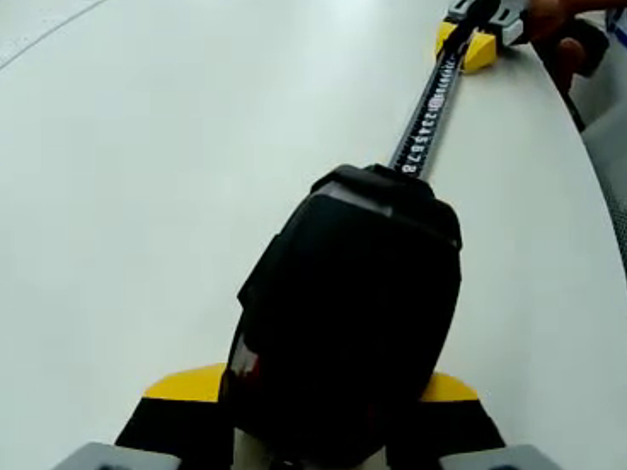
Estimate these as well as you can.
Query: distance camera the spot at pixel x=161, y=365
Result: About 12.7 cm
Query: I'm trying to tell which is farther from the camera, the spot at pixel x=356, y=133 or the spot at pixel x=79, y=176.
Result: The spot at pixel x=356, y=133
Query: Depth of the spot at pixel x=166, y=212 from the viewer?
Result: About 16.8 cm
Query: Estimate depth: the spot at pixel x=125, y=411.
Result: About 11.4 cm
